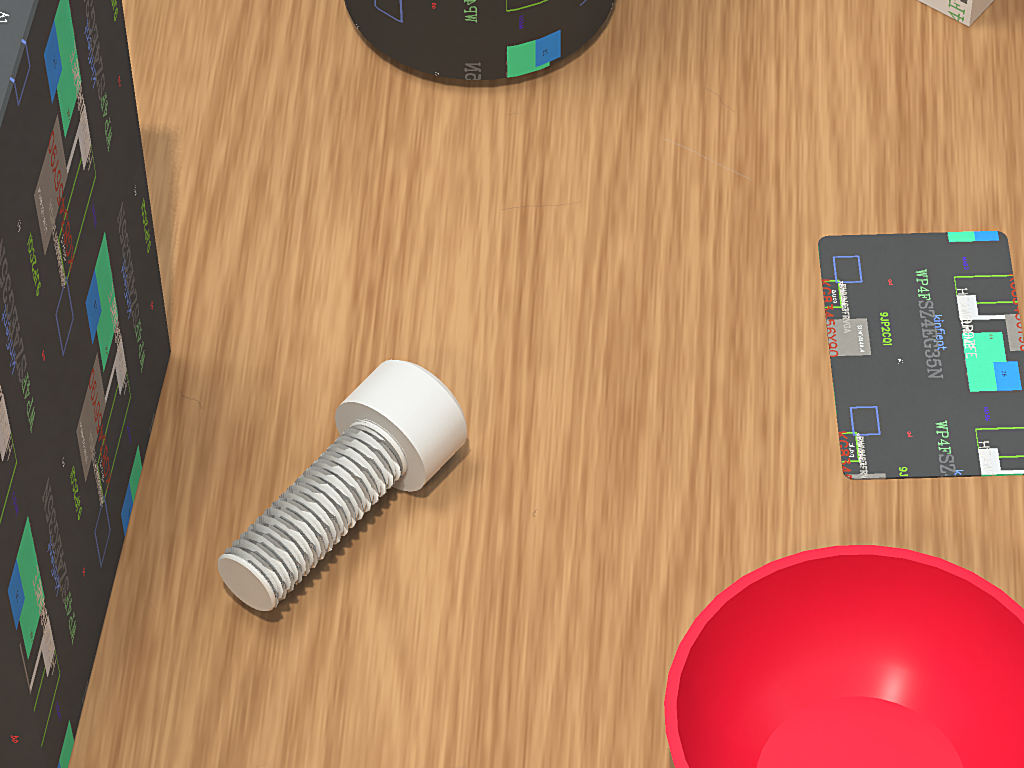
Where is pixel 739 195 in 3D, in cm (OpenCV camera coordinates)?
(6.5, -5.4, 100.2)

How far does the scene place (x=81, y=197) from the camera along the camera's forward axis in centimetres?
83.4

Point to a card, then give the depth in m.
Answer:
(925, 354), 0.964 m

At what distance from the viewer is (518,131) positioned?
1018 millimetres

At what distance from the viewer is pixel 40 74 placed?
0.780m

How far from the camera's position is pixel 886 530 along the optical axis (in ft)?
3.045

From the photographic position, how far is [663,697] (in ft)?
2.940

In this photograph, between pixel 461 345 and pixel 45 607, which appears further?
pixel 461 345

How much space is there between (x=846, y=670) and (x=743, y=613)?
0.113 ft

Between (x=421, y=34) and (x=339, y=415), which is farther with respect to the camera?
(x=421, y=34)

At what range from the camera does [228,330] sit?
973 mm

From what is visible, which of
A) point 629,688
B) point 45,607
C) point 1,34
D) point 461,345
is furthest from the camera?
point 461,345

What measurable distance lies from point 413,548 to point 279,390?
0.066 m

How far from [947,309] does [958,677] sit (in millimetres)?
131

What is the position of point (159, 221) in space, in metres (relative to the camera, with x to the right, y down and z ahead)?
(-0.101, -0.047, 0.998)

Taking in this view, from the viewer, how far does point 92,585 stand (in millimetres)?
892

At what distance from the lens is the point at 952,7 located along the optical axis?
1.040 meters

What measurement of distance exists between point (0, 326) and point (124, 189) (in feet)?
0.405
